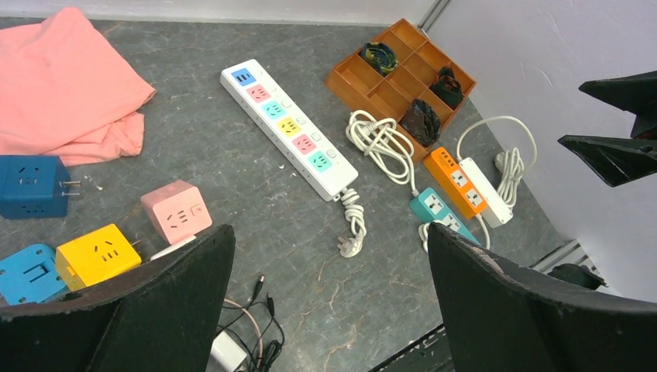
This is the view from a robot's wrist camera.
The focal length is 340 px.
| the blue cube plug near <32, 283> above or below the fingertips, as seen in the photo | below |
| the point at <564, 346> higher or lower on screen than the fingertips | lower |
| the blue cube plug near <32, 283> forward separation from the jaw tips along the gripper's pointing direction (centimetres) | 8 |
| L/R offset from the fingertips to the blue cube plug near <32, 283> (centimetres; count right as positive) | -34 |
